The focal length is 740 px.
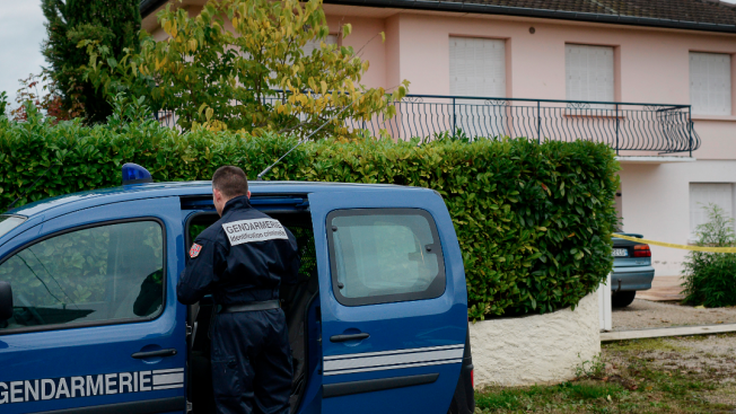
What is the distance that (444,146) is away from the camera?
6803mm

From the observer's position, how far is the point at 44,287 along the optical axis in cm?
363

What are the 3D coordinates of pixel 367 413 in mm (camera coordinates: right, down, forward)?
(-2, 1138, 4074)

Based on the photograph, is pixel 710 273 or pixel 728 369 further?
pixel 710 273

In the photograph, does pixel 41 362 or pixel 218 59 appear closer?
pixel 41 362

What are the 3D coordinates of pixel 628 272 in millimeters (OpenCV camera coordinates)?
(4213, 1060, 11851)

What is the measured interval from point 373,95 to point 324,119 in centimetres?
66

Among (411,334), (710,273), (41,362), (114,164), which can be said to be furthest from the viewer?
(710,273)

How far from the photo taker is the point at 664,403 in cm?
632

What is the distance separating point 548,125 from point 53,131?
13.8 metres

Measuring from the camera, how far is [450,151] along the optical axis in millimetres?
6727

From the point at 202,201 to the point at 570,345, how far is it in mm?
4402

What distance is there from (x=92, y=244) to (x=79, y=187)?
1.87 metres

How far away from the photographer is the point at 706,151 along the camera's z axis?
1918 cm

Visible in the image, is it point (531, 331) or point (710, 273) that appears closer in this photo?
point (531, 331)

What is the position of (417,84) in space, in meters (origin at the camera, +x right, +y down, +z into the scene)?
(1.10, -2.76, 16.57)

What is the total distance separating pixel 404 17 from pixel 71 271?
13.8 meters

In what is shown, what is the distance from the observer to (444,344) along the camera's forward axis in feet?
14.0

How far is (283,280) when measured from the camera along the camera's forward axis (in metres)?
3.96

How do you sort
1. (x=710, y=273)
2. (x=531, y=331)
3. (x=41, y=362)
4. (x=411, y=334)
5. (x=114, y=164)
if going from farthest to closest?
1. (x=710, y=273)
2. (x=531, y=331)
3. (x=114, y=164)
4. (x=411, y=334)
5. (x=41, y=362)

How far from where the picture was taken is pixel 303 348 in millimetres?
4388

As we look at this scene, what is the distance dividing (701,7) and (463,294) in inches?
748

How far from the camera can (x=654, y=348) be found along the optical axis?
8555 mm
